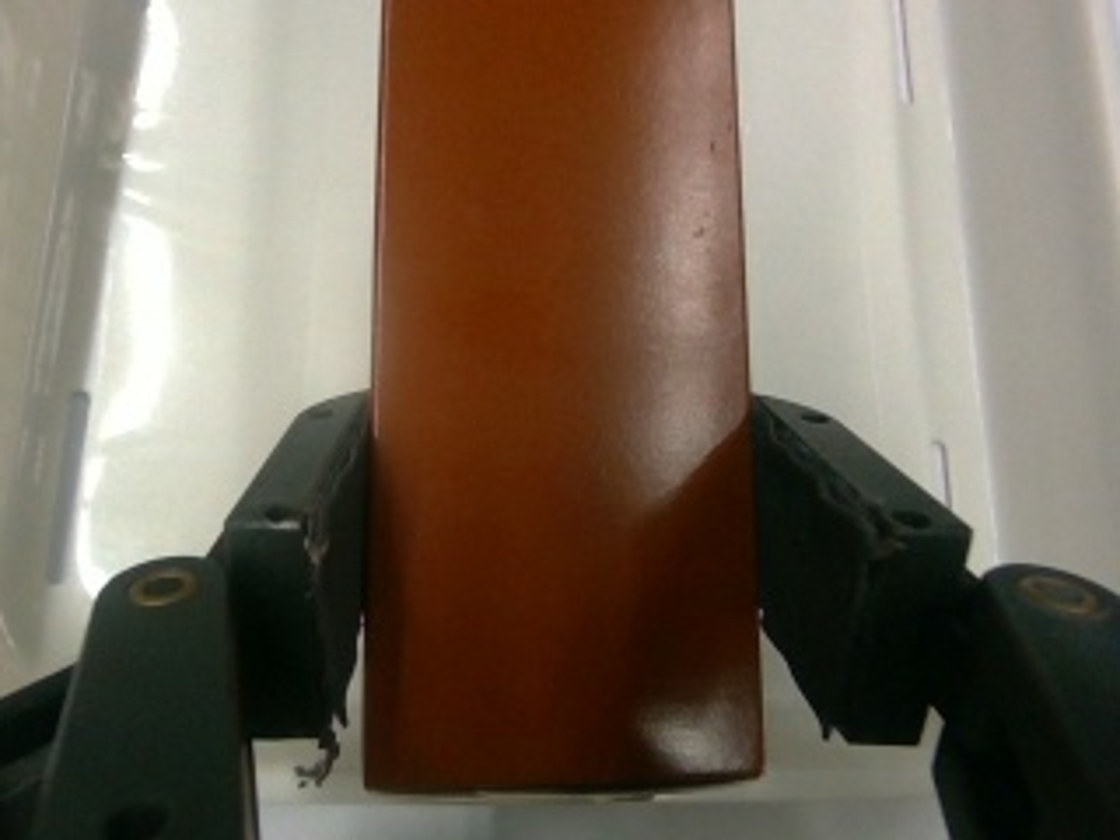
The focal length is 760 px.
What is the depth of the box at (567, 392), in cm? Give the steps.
Real size ≈ 4.1 cm
Edges: (375, 396), (746, 390)
Apparent size = √((746 − 375)² + (396 − 390)²) = 371 px
Distance = focal length × real size ÷ apparent size = 760 × 4.1 ÷ 371 = 8.4 cm
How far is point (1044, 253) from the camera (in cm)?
14.9
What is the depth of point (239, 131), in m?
0.15
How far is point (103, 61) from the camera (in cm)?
15.1
